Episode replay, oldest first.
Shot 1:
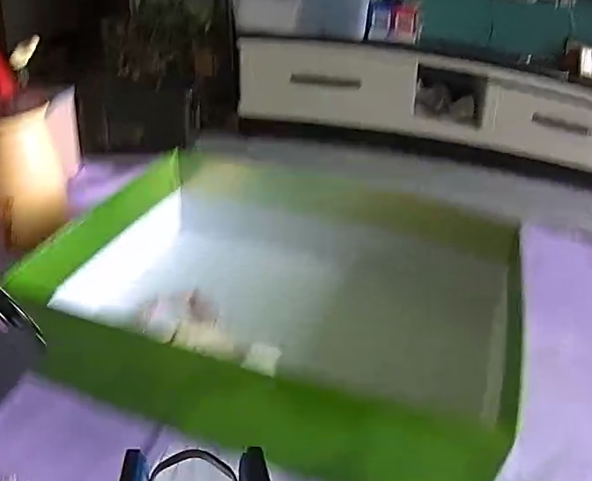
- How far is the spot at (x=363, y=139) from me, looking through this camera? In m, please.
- ~1.92 m.
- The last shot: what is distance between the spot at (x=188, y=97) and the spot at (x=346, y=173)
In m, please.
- ~0.55 m.
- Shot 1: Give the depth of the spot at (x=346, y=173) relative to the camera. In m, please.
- ~1.72 m.
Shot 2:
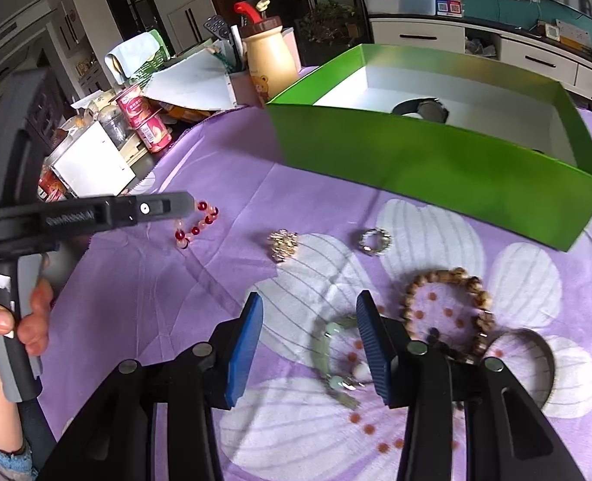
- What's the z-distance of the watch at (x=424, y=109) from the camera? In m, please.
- ~0.24 m.
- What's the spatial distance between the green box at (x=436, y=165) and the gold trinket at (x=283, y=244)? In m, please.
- ~0.12 m.
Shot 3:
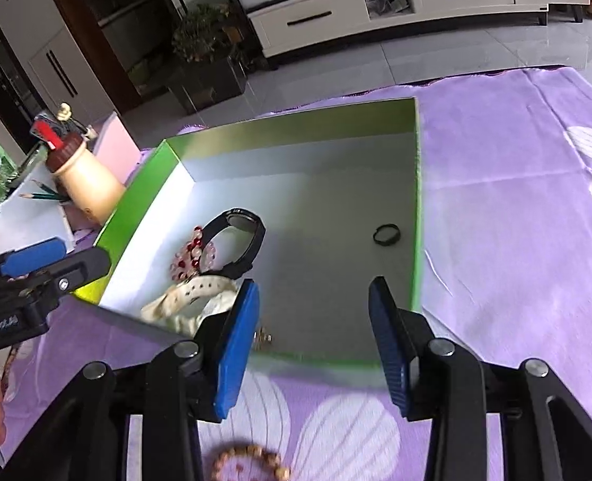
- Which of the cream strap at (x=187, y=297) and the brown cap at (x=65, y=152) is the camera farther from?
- The brown cap.
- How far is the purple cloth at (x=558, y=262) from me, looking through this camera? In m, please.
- ~0.18 m.
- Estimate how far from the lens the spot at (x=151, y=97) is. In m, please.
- ~2.25 m.
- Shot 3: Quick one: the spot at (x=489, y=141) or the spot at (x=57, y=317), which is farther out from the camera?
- The spot at (x=57, y=317).
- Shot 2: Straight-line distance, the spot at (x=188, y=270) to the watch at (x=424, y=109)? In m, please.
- ~0.29 m.
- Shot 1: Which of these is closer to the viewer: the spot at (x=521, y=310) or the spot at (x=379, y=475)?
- The spot at (x=379, y=475).
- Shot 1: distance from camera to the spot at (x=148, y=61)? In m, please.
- ~1.89 m.
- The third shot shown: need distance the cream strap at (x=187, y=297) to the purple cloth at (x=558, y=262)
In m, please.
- ~0.28 m.
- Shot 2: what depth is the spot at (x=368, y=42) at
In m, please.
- ~1.39 m.
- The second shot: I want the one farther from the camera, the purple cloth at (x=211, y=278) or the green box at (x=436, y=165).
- The purple cloth.
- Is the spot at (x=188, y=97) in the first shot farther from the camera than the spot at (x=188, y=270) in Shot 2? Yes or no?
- Yes.
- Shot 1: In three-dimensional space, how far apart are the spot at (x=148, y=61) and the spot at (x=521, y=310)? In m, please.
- ~1.88 m.
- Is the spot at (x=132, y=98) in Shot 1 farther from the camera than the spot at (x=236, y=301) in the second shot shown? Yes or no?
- Yes.
